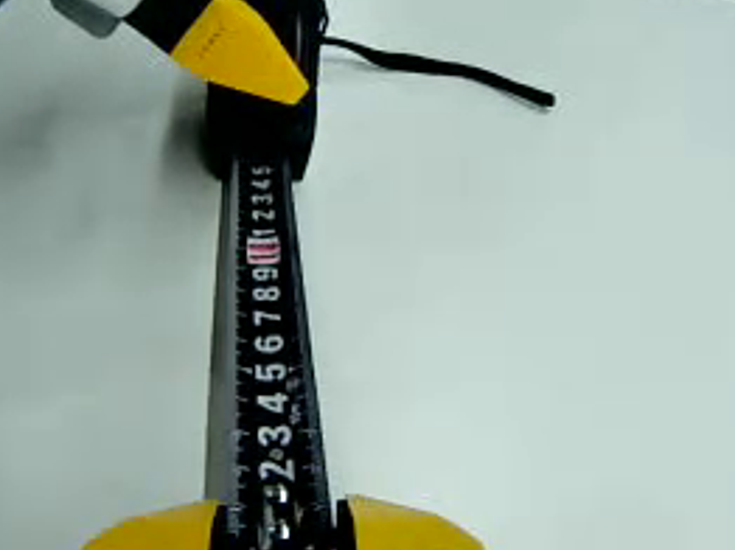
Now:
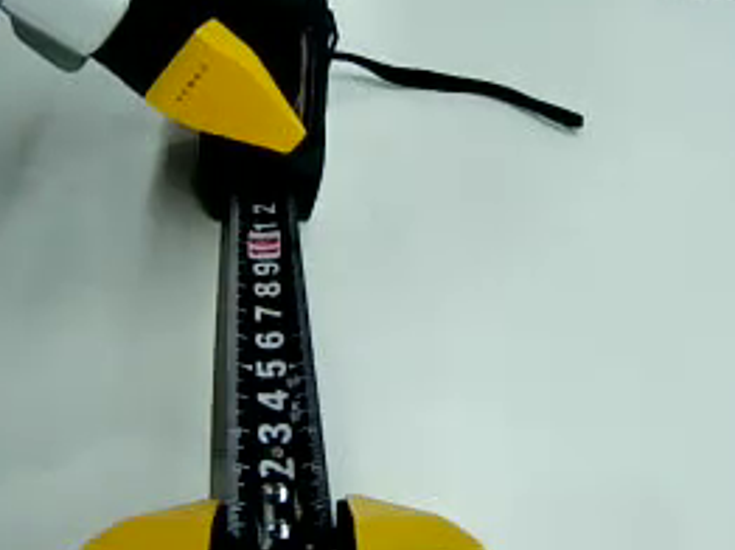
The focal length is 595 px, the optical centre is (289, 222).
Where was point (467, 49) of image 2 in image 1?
[454, 39]
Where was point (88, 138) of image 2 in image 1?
[99, 118]
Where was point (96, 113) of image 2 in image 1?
[106, 95]
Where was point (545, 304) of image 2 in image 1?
[521, 264]
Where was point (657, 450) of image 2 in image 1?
[626, 394]
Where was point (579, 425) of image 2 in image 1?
[551, 369]
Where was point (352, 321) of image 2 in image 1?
[343, 275]
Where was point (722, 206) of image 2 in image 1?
[694, 183]
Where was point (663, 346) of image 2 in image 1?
[632, 304]
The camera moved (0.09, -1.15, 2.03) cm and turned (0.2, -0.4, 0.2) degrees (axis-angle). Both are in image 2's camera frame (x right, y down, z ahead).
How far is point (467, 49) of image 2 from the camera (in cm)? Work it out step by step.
Match in image 1: (454, 39)
Lens distortion: too large to triangulate
Depth by eye: about 34.8 cm
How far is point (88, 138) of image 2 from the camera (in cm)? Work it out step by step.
Match in image 1: (99, 118)
Lens distortion: too large to triangulate
Depth by eye: about 26.0 cm
